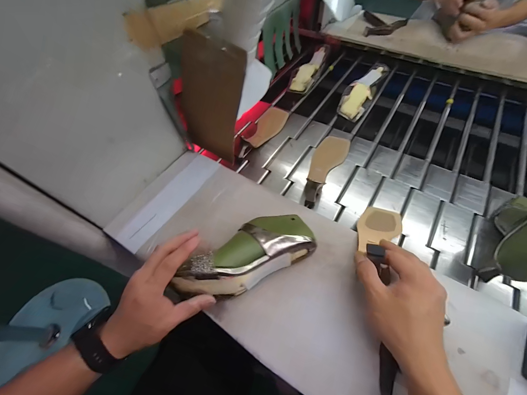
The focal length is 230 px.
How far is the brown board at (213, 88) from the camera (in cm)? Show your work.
Edge pixels: (217, 37), (204, 148)
True span ~ 21.3 cm
Span in pixels = sqrt((217 - 204)**2 + (148 - 37)**2) = 112 px
Depth = focal length * true span / span in pixels = 230 * 21.3 / 112 = 43.7 cm
